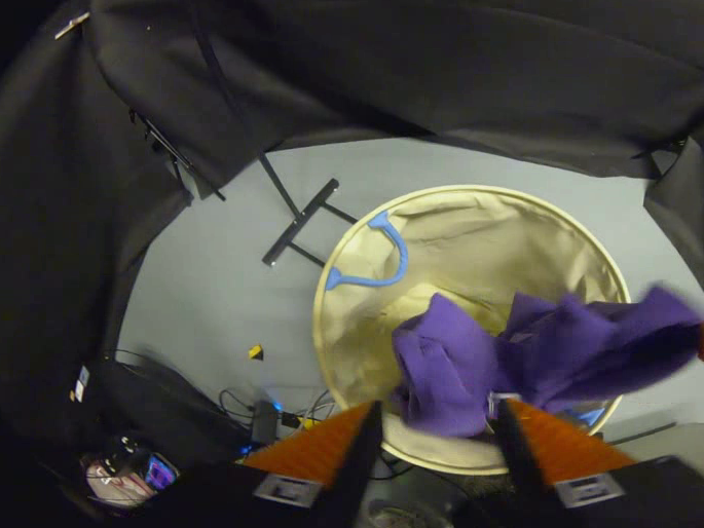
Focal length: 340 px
**What is the distance between the camera and the surface at <502, 171>?**
81.8 centimeters

**What is the distance between the camera and the surface at <177, 319>?**
87.8 centimeters

**What is the distance between the camera and the surface at <329, 173>?**
92.2 centimeters

**What is the distance between the camera and the surface at <519, 436>?**
9.5 centimeters

**What is the distance between the camera and the surface at <591, 199>?**
74.9 centimeters

**What is the distance between the camera and the surface at <694, 260>?**
61.2 centimeters

**What's the range from the camera to the surface at <544, 424>?**
9.9 centimeters

